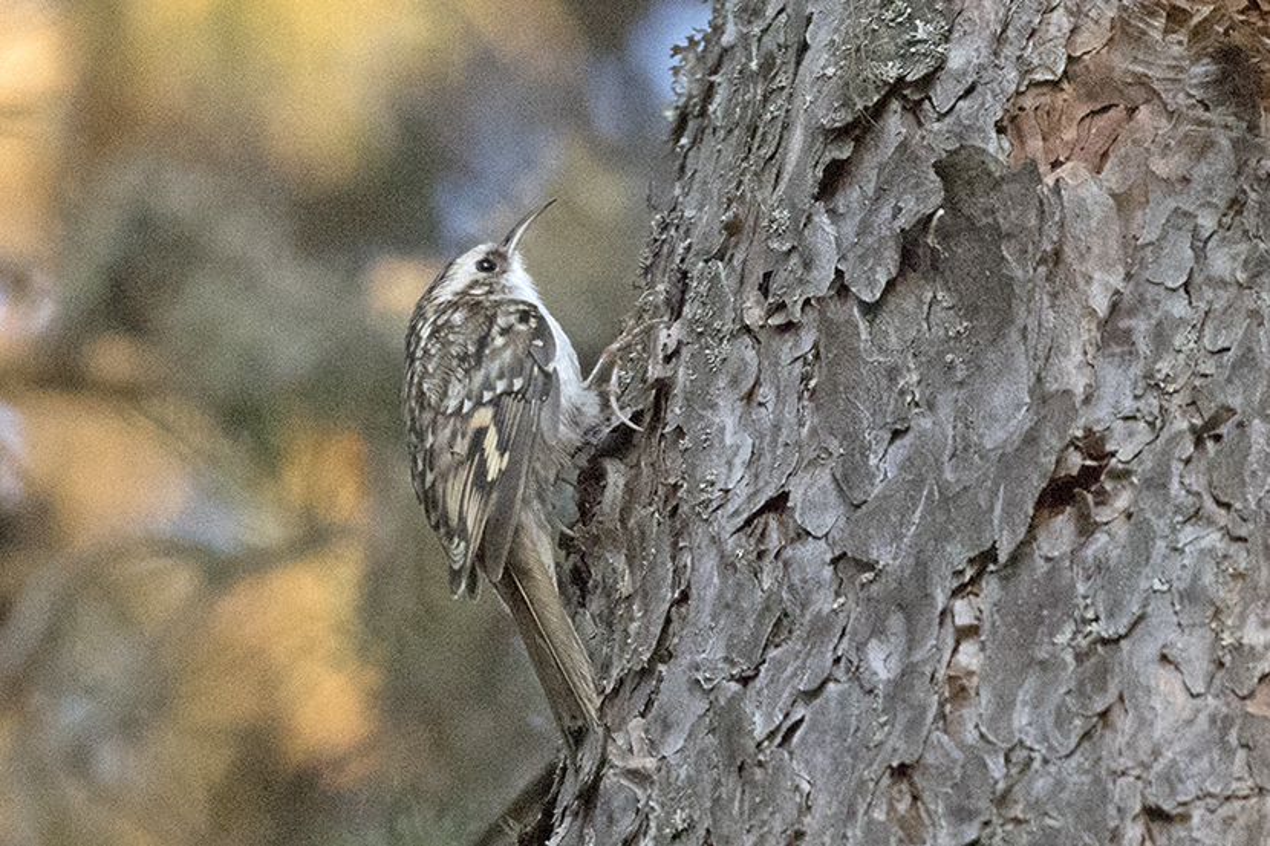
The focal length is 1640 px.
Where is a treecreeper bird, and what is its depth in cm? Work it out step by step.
Position in the image: (501, 450)
Endpoints: (468, 253), (569, 744)
Size in the image = sqrt((569 - 468)^2 + (744 - 253)^2) = 501 px
Real size ≈ 11.5 cm
Distance from the camera = focal length * real size / size in the image = 1640 * 11.5 / 501 = 37.6 cm
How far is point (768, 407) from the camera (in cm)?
28.7
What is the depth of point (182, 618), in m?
0.36
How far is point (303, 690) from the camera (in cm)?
36.3
